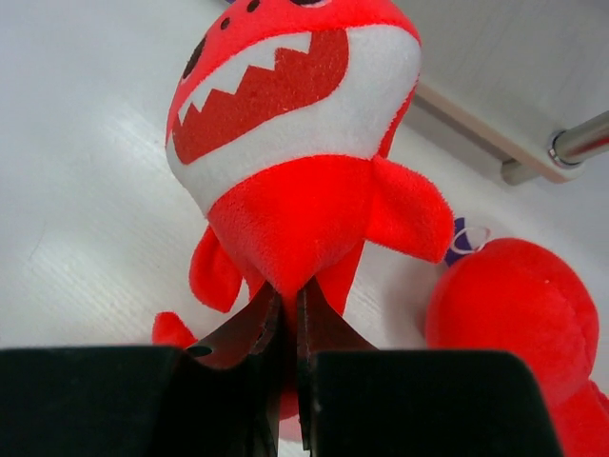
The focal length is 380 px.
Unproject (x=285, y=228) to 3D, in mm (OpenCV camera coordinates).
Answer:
(-7, -1, 128)

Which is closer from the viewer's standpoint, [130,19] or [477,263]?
[477,263]

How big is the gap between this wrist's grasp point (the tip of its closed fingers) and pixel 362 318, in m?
0.182

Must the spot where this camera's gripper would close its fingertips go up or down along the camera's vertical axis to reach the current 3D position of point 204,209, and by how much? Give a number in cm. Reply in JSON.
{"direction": "up", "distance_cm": 2.8}

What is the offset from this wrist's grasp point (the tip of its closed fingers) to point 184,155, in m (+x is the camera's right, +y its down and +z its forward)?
(-0.044, -0.050, 0.002)

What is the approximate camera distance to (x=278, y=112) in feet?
0.439

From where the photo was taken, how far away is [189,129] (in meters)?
0.149

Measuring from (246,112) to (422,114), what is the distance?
25.1cm

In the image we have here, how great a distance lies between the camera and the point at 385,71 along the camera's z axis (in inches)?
5.55

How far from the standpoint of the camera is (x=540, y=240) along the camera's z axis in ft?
1.100

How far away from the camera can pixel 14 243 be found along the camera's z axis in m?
0.303

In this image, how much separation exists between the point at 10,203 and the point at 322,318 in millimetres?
329

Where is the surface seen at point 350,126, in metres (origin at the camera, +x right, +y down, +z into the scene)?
(0.016, -0.038, 0.136)

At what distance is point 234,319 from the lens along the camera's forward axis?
9.5 cm

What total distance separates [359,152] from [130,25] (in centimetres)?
30.7

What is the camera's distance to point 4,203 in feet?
1.005

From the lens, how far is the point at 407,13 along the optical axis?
11.19 inches

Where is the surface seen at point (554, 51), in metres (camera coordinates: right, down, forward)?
(0.192, -0.139, 0.288)

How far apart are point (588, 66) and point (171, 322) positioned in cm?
34.6

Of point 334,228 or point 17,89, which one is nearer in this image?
point 334,228

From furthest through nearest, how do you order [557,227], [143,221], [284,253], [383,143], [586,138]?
[557,227]
[143,221]
[586,138]
[383,143]
[284,253]

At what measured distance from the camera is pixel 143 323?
302 millimetres

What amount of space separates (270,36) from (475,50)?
0.214 metres

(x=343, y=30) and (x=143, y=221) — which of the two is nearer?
(x=343, y=30)

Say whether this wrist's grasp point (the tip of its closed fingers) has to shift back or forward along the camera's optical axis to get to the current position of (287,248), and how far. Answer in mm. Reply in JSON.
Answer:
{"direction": "back", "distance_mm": 23}

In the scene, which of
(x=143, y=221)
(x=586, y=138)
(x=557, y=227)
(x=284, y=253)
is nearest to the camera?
(x=284, y=253)

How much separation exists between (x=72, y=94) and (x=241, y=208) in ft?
0.919
